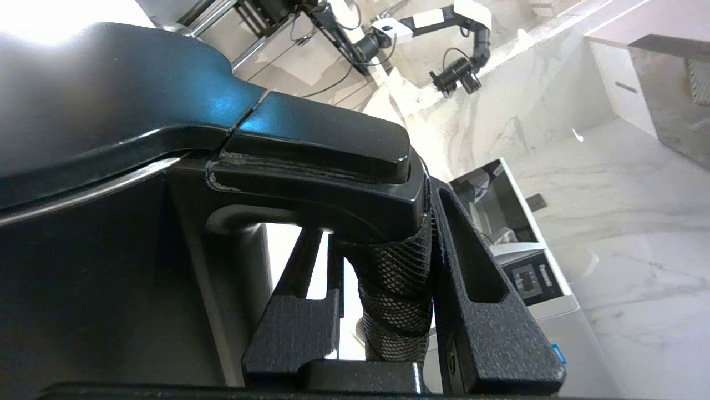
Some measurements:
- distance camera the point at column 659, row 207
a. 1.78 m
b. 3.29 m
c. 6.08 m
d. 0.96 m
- d. 0.96 m
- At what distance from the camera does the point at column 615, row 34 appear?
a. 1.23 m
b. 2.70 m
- a. 1.23 m
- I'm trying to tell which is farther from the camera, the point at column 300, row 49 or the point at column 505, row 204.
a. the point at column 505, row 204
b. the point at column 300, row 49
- b. the point at column 300, row 49
